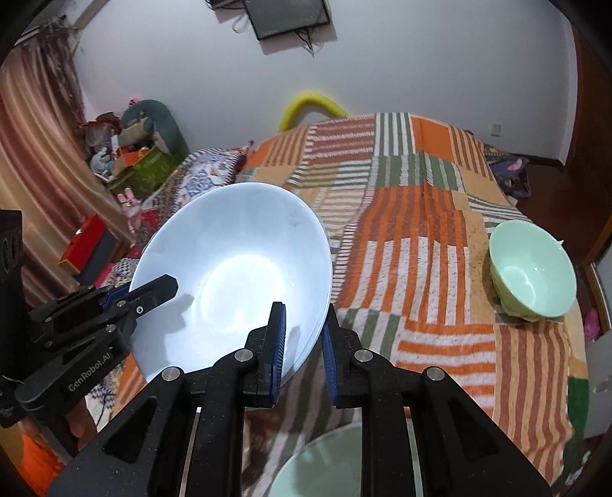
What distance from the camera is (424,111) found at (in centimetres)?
109.4

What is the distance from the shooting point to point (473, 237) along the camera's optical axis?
262 mm

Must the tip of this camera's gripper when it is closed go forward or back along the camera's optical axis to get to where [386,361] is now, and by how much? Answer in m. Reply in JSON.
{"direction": "back", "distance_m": 0.058}

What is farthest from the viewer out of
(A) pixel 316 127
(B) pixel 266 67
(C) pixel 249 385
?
(B) pixel 266 67

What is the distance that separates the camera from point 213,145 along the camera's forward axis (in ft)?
4.781

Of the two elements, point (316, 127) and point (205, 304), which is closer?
point (205, 304)

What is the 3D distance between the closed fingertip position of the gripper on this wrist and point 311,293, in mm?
16

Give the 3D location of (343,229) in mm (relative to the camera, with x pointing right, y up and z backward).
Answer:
(67, 38, -354)

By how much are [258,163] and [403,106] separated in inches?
41.32

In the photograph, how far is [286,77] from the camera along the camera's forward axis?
1067 millimetres

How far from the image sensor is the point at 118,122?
1173 mm

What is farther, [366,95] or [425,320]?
[366,95]

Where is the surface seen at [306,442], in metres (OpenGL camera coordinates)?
(0.007, -0.191, -0.184)

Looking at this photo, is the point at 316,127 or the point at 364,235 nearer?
the point at 364,235

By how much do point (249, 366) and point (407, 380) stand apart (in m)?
0.053

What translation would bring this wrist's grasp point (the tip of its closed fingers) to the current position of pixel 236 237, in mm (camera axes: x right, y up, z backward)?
(-48, 49, -41)

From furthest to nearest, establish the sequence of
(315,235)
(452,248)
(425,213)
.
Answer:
(425,213) > (452,248) > (315,235)

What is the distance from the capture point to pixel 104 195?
117.6cm

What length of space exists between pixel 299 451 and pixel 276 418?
50 millimetres

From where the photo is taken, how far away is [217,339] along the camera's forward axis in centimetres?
15.2

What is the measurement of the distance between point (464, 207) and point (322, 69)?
116.5 cm

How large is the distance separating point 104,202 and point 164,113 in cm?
71.9

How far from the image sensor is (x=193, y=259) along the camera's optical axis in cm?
17.0

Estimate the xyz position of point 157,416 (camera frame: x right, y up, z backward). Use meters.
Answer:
(-0.039, -0.045, -0.044)

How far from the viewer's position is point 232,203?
16.2cm

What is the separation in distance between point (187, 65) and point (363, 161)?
1.356m

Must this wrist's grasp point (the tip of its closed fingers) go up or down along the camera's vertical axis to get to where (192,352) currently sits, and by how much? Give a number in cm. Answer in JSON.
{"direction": "down", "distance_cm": 3.3}
